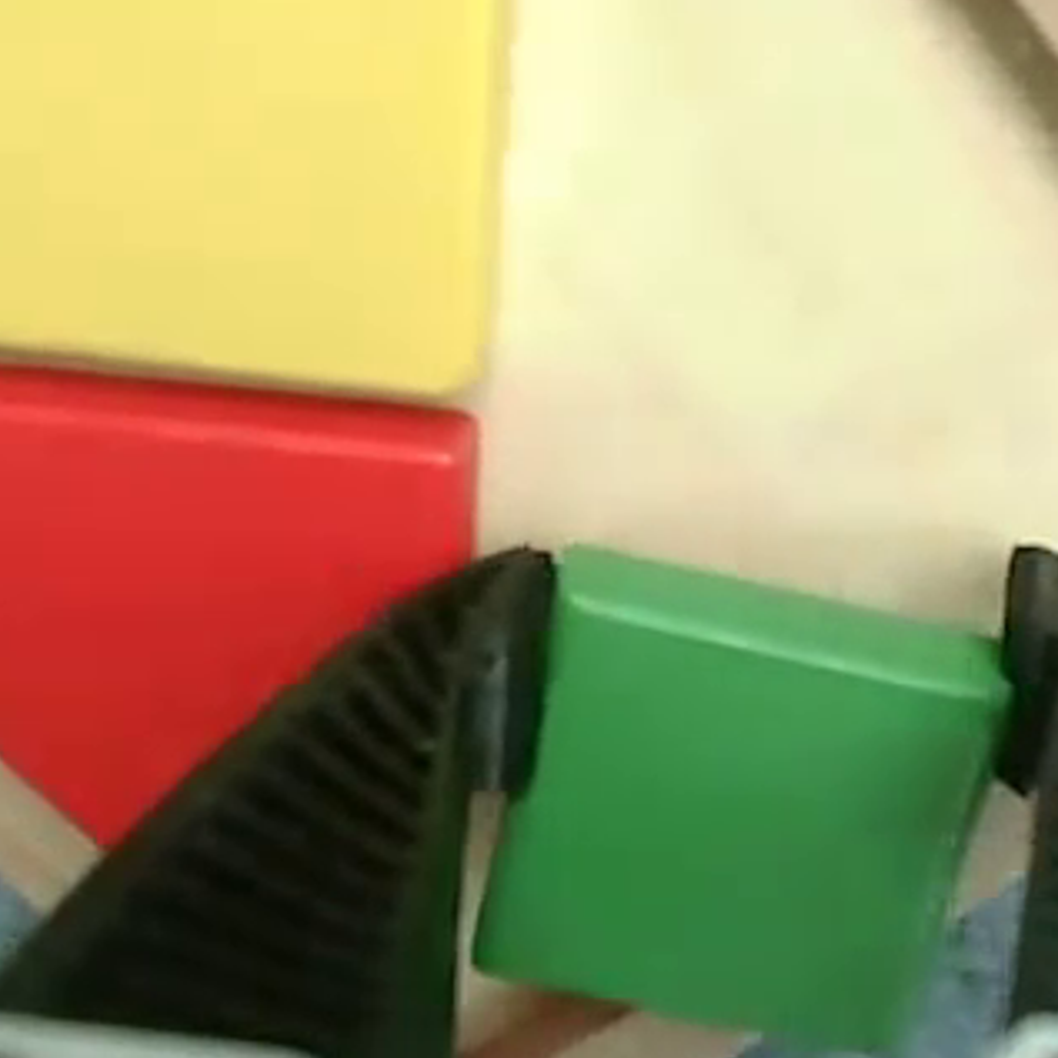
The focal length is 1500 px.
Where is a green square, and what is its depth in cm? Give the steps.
Position in the image: (732, 846)
Edge pixels: (696, 1018), (791, 591)
Apparent span = √((791 − 696)² + (1018 − 591)²) = 437 px
Actual span ≈ 3.4 cm
Distance from the camera = focal length × actual span ÷ apparent span = 1500 × 3.4 ÷ 437 = 11.7 cm
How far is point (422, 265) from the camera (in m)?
0.11
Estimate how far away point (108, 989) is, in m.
0.08
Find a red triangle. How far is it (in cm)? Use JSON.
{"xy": [101, 562], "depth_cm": 11.7}
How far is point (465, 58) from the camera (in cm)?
10.3
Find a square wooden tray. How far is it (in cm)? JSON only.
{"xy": [926, 241], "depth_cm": 11.5}
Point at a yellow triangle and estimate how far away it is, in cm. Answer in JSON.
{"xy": [155, 108], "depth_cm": 10.4}
